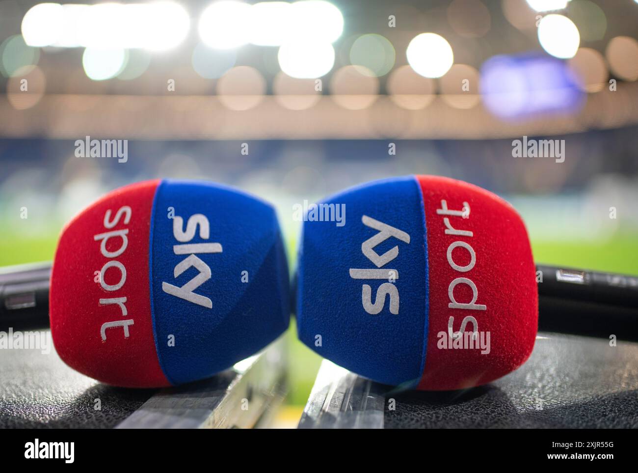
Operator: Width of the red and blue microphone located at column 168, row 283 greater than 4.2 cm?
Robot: yes
